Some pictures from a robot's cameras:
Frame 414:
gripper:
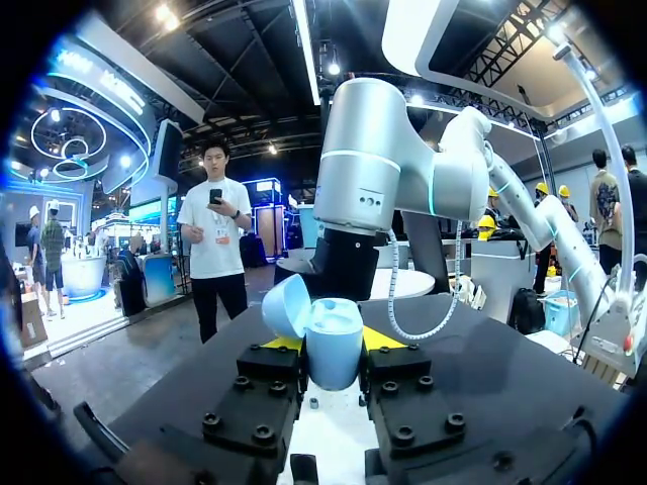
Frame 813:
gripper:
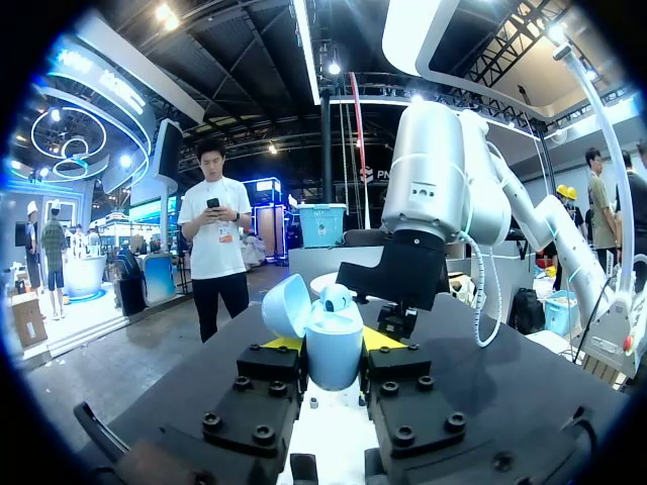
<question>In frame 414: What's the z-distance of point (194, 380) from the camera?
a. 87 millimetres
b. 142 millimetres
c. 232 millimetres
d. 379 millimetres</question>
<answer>c.</answer>
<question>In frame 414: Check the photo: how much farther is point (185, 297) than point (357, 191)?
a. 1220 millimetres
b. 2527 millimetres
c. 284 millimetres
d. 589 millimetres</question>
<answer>b.</answer>
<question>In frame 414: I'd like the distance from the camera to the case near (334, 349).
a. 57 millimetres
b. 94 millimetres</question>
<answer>b.</answer>
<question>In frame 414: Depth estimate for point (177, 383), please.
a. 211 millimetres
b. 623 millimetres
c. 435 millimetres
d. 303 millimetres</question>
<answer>a.</answer>
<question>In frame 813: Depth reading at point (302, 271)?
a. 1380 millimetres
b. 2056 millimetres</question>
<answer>a.</answer>
